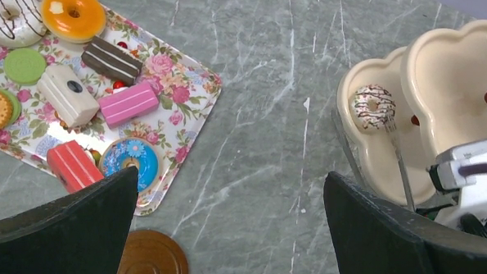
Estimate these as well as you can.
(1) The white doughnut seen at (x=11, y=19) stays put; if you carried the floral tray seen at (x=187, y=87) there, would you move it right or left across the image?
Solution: left
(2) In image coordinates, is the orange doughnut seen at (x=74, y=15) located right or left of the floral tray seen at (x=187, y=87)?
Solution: left
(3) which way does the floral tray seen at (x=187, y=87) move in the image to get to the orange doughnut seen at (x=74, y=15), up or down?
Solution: up
